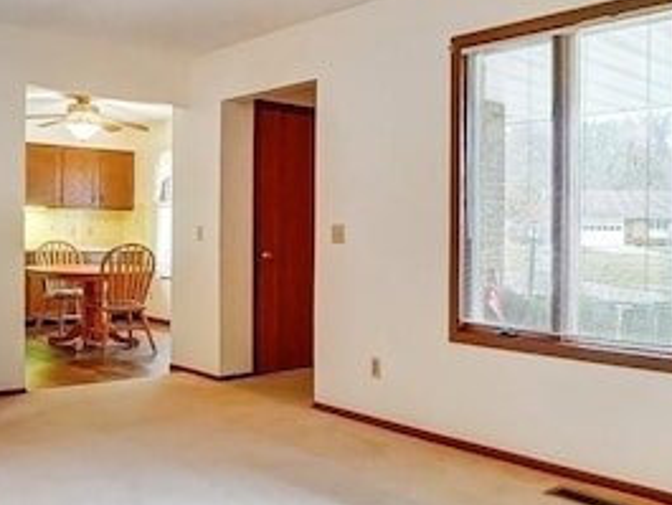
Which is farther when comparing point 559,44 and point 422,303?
point 422,303

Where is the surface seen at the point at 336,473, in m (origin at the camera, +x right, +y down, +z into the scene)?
(0.02, 1.01, 3.79)

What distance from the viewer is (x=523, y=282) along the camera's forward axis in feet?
12.8

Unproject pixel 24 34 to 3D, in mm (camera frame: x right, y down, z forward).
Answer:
(-2050, -1475, 5695)

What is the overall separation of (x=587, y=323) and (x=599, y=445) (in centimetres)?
54

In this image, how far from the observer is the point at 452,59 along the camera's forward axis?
13.7ft

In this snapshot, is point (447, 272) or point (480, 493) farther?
point (447, 272)

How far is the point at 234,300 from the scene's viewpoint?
6.19 metres

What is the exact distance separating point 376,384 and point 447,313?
0.74m

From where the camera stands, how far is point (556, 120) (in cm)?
371

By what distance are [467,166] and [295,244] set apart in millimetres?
2640

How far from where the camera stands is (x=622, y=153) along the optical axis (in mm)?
3414

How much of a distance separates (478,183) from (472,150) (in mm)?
177

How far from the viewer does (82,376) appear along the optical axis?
645 centimetres

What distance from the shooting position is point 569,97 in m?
3.65

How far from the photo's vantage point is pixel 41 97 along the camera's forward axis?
792cm

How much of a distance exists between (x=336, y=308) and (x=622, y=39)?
2.43 metres

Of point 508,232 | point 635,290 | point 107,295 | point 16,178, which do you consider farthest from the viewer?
point 107,295

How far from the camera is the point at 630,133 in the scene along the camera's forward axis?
338 cm

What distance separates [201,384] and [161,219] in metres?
3.81

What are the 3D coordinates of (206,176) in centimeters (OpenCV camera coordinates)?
(-94, -58, 624)

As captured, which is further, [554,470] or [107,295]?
[107,295]

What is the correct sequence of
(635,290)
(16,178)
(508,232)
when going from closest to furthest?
(635,290)
(508,232)
(16,178)
